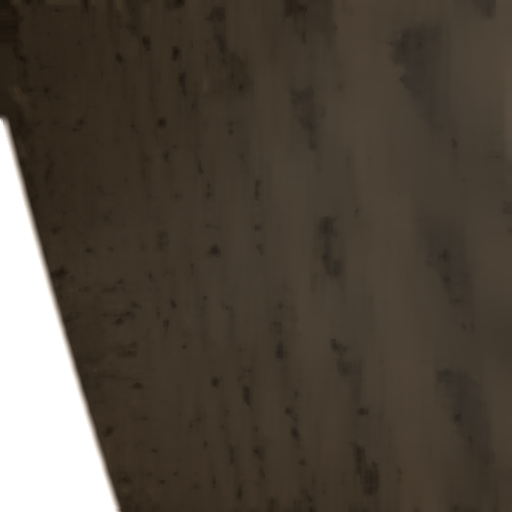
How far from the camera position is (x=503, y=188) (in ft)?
0.319

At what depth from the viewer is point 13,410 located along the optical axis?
14.586ft

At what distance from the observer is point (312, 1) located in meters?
0.132

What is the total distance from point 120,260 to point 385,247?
35.0 cm

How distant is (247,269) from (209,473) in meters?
0.228

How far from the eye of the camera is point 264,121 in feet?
0.552

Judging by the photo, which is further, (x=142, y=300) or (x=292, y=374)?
(x=142, y=300)

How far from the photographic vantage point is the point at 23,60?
0.645 meters

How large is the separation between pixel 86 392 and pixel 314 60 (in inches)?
45.84

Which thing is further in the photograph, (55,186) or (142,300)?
(55,186)

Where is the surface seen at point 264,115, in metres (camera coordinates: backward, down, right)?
(-0.167, -0.057, 0.003)

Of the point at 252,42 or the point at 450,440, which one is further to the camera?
the point at 252,42

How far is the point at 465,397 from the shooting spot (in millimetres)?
120

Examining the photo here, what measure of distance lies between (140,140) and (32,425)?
460.3cm

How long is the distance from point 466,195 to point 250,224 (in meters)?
0.107

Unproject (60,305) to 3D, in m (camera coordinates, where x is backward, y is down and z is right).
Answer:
(-1.132, 0.135, -0.533)

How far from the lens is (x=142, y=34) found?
0.247 meters

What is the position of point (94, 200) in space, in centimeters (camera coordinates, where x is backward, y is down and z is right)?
(-46.5, -6.2, -18.1)

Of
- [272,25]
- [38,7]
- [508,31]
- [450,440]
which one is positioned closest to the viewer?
[508,31]

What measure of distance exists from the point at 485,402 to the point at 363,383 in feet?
0.157

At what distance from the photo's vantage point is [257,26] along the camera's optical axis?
0.157 m

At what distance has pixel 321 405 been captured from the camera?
0.183 metres

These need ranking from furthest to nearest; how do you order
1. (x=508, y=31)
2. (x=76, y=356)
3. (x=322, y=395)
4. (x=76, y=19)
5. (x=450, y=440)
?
1. (x=76, y=356)
2. (x=76, y=19)
3. (x=322, y=395)
4. (x=450, y=440)
5. (x=508, y=31)
